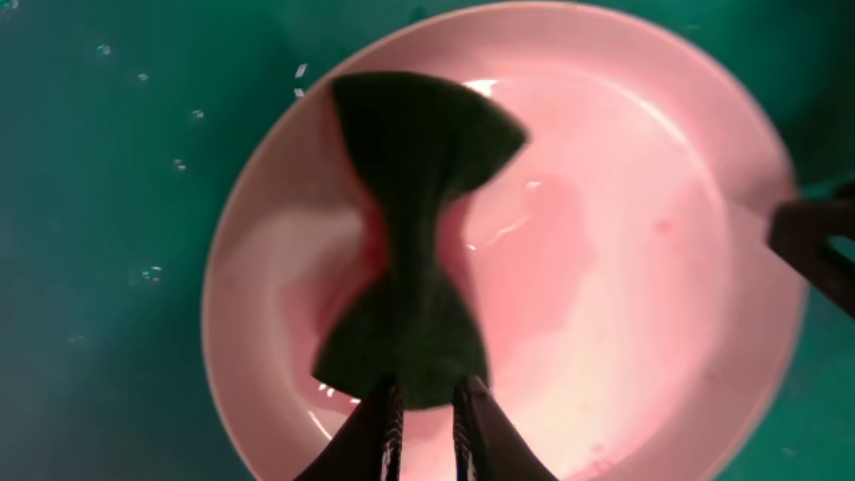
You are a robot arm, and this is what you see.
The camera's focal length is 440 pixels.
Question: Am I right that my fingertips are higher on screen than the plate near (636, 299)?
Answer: No.

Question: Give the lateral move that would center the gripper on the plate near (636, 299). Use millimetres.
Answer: For the plate near (636, 299): 75 millimetres to the right.

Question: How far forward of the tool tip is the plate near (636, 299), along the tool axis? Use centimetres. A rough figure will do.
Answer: 6 centimetres more.

